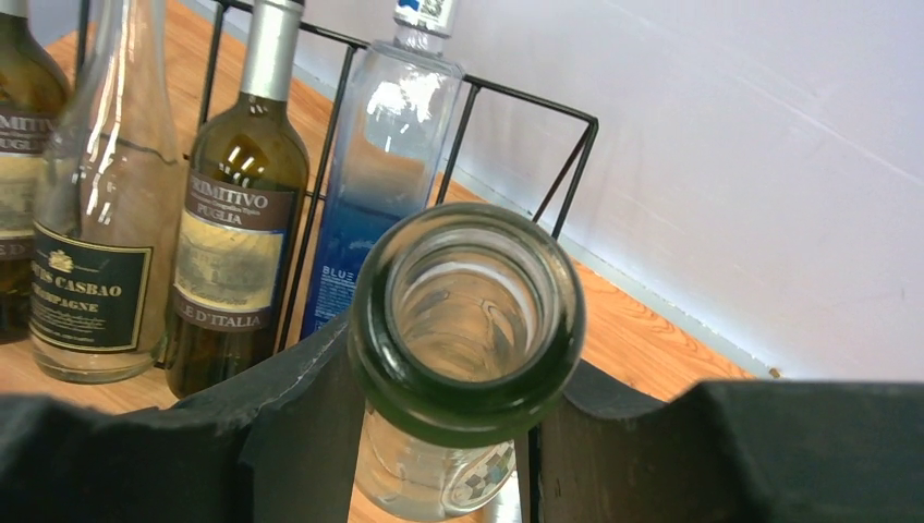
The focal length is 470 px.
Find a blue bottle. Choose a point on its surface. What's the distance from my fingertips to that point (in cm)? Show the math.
Where the fingertips would meet: pixel (438, 315), depth ≈ 14.9 cm
Blue bottle: pixel (402, 89), depth ≈ 25.7 cm
Ahead = object depth - fingertip depth = 25.7 - 14.9 = 10.8 cm
Right of the fingertips ≈ -2.4 cm
Down from the fingertips ≈ -11.1 cm
Total distance = sqrt(ahead^2 + right^2 + down^2) = sqrt(10.8^2 + (-2.4)^2 + (-11.1)^2) = 15.7 cm
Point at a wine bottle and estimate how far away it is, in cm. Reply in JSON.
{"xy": [248, 158], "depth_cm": 28.7}
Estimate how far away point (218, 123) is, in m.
0.29
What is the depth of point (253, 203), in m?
0.29
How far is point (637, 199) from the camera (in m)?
0.44
